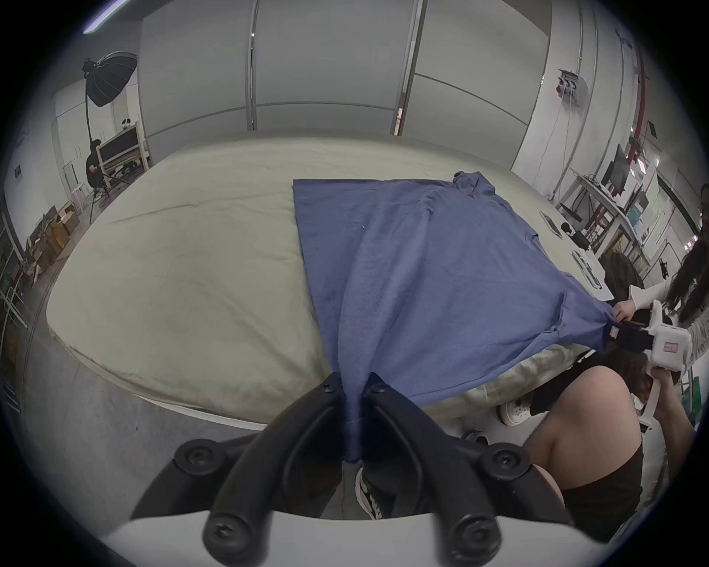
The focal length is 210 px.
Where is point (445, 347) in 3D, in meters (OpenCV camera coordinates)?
(0.100, 0.070, 0.211)

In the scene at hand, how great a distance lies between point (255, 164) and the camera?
1.553 ft

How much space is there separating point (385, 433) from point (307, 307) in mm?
187

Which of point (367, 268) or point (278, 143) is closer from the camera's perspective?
point (367, 268)

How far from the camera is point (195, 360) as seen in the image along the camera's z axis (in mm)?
181

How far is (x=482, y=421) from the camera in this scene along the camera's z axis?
532 mm

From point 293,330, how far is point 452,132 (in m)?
1.76

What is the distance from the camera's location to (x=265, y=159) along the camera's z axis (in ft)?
1.63

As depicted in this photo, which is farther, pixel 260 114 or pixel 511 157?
pixel 511 157

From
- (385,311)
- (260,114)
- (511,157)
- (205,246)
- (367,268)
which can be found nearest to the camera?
(385,311)

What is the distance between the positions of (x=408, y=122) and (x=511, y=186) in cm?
89.1

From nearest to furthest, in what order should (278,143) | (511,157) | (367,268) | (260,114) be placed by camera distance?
(367,268) → (278,143) → (260,114) → (511,157)

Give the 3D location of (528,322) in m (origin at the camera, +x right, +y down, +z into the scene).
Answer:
(0.259, 0.056, 0.239)

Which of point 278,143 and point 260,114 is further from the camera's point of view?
point 260,114

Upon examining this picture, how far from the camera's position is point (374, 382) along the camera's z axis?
3.92 inches

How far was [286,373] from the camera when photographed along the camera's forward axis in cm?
19.5

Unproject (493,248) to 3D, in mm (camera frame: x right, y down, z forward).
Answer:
(260, -67, 335)

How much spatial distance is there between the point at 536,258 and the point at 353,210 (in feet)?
1.34

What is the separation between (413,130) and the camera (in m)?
1.21

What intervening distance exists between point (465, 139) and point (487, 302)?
169.4 cm

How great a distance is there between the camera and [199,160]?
504mm

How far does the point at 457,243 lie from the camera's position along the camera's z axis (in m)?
0.32

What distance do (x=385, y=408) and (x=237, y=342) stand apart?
0.19 metres
